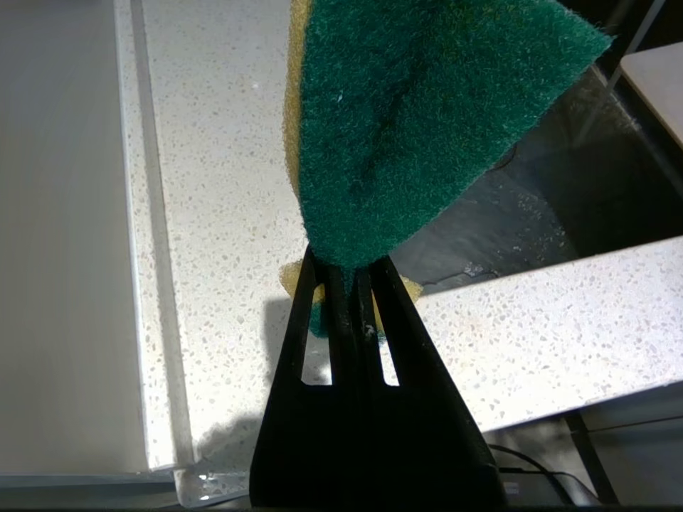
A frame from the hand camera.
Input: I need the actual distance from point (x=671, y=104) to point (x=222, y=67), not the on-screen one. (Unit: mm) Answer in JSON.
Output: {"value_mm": 418}
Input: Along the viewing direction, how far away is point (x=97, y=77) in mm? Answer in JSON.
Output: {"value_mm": 410}
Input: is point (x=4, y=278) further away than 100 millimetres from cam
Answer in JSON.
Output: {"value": true}
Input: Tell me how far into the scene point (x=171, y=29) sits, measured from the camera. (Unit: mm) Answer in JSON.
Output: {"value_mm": 467}
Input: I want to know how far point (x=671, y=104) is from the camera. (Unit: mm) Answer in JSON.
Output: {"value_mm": 443}
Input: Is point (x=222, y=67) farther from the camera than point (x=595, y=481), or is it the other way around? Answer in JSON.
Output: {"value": "point (x=595, y=481)"}
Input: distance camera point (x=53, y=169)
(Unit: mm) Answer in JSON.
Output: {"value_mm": 356}
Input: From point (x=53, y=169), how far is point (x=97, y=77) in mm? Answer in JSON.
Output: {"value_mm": 109}
